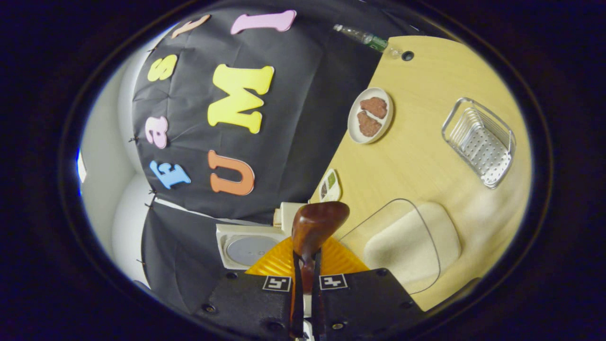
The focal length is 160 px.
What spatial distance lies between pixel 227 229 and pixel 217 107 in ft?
2.063

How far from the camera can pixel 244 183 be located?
85.7 centimetres

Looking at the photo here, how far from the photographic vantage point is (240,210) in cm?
96.8

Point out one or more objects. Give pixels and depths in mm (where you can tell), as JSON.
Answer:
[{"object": "wooden spoon", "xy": [315, 228], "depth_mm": 83}, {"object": "clear drain basket", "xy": [480, 142]}, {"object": "wooden table", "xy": [426, 85]}]

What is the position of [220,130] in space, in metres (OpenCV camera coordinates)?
(-0.422, -0.249, 0.661)

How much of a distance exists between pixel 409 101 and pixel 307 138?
48.9cm

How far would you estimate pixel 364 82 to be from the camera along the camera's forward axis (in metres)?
0.512

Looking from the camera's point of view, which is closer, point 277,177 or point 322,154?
point 322,154

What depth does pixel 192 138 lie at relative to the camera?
0.666 m

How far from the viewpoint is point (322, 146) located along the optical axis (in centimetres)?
72.0

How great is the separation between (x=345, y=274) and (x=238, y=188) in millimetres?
914

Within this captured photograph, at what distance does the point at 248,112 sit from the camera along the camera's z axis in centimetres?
61.9

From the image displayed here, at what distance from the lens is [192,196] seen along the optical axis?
34.19 inches

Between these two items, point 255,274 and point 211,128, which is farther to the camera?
point 211,128

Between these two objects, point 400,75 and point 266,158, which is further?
point 266,158

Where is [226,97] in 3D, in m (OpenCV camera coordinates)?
(-0.367, -0.406, 0.563)

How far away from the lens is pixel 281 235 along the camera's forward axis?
40.6 cm

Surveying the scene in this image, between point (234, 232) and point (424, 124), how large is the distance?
55.3cm
